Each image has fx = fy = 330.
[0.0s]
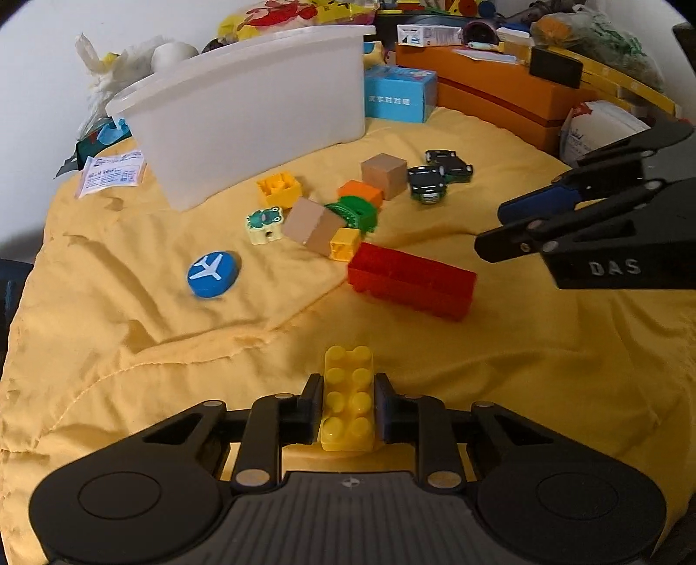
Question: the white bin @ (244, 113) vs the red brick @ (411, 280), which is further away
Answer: white bin

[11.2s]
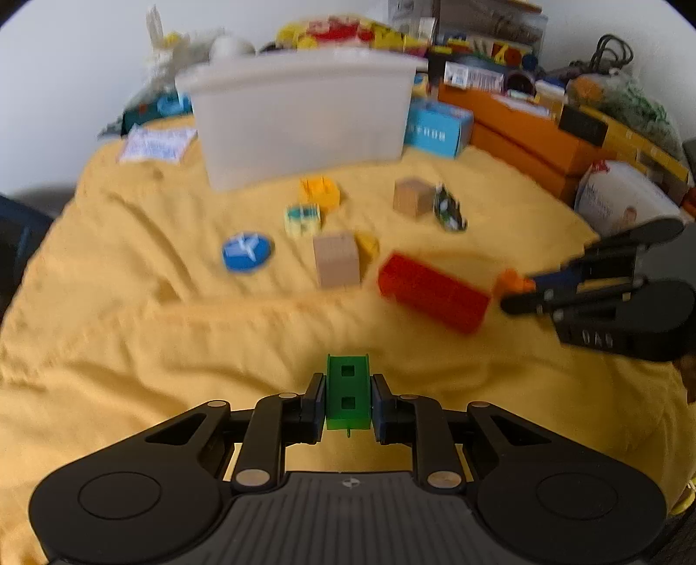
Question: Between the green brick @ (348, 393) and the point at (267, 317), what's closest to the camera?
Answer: green brick @ (348, 393)

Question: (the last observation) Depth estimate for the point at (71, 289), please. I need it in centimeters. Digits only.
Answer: 21.5

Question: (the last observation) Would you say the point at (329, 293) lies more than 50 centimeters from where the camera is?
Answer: no

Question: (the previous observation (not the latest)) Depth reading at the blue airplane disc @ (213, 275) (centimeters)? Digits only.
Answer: 22.0

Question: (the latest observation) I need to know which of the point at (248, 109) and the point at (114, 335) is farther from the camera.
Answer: point at (248, 109)

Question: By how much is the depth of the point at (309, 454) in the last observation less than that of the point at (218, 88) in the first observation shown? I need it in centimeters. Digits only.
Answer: 7.0

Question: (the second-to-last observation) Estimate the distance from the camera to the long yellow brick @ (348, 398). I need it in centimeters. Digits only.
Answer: 13.8

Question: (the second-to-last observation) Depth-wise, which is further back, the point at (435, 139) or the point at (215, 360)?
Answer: point at (435, 139)

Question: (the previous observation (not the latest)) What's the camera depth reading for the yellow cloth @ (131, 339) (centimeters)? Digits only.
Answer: 18.6

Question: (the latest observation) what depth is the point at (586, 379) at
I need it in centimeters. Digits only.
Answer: 17.2

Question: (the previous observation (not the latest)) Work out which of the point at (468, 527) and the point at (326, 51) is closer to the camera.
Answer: point at (468, 527)

